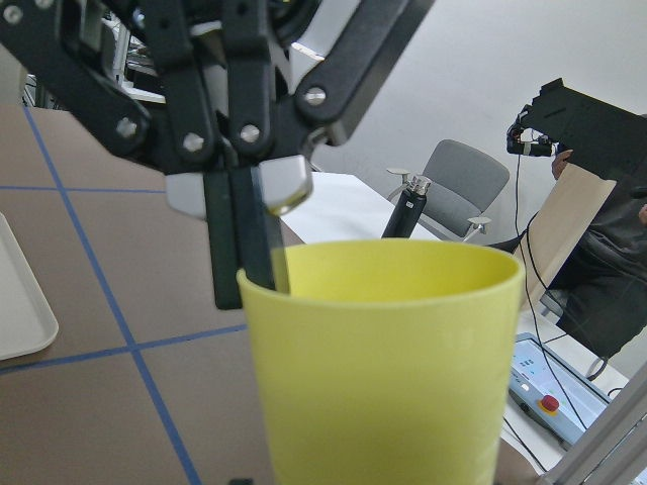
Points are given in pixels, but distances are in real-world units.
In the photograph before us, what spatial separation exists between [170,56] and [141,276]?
1.872 feet

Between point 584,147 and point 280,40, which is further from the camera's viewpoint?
point 584,147

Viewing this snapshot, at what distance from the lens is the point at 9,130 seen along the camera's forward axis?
0.936 m

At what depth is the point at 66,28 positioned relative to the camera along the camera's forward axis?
0.174 m

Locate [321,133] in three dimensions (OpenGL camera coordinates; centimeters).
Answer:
(-0.1, 3.6, -15.8)

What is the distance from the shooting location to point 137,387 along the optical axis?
51.6 cm

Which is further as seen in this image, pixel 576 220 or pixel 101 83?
pixel 576 220

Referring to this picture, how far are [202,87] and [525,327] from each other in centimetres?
118.2

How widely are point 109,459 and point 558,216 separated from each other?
110.0cm

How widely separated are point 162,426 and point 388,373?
44.5cm

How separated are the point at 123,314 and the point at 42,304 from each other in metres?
0.092

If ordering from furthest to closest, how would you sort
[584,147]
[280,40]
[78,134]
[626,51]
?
[626,51] → [584,147] → [78,134] → [280,40]

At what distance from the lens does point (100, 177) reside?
2.940 feet

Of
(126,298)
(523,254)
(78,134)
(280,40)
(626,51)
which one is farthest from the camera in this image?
(626,51)

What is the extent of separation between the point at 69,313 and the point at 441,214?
2.162 metres

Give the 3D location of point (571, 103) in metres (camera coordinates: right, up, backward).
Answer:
(0.597, 0.332, -1.128)

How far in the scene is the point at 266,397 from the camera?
0.136m

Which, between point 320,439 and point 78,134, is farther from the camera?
point 78,134

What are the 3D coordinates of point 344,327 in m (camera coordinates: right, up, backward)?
(0.004, -0.020, -0.108)

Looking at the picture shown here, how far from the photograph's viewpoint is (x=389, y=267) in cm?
19.3

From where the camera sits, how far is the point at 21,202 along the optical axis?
0.741 m

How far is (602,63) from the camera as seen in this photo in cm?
220.8

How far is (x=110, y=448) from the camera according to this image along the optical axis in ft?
1.466
